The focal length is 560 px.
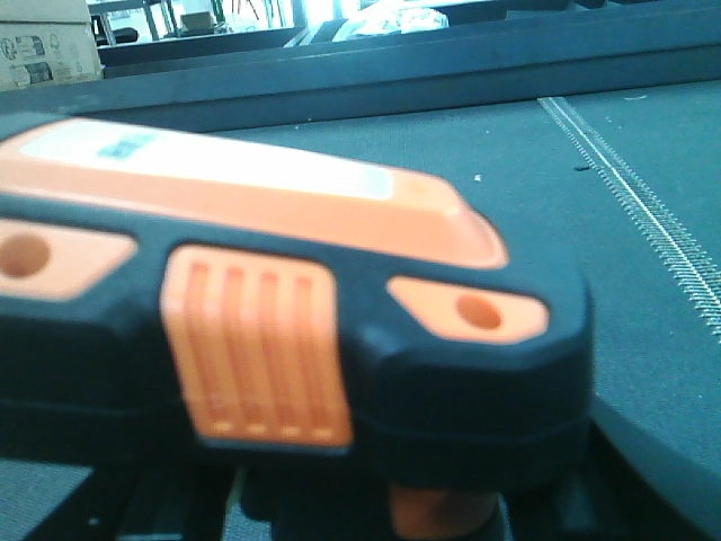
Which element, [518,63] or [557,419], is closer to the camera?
[557,419]

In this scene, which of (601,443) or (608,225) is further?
(608,225)

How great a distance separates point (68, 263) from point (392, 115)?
0.658m

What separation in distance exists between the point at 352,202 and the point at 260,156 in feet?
0.065

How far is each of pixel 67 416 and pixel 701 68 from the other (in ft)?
2.576

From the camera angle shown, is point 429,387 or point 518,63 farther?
point 518,63

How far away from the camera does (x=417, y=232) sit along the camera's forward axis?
7.5 centimetres

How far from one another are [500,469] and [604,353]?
0.260 m

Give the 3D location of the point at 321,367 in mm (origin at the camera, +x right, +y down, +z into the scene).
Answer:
(-4, 13, 64)

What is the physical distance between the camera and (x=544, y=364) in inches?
2.41

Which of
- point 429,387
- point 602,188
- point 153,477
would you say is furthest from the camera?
point 602,188

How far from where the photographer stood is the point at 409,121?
669mm

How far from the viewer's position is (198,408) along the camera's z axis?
0.216ft

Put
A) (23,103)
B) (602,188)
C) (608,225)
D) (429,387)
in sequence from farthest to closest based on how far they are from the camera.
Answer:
(23,103) > (602,188) > (608,225) > (429,387)

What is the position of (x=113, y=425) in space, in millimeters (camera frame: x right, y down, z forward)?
(-28, 20, 65)

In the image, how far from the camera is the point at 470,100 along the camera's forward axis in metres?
0.691

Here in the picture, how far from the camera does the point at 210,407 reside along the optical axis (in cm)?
6.6

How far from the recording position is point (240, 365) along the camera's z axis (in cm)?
6.4

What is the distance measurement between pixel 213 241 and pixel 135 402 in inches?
0.80

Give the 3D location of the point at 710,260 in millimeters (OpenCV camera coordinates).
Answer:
(228, 5, 359)

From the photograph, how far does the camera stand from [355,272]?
6.8cm

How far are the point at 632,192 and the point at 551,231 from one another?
0.093 meters

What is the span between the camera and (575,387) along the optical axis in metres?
0.065
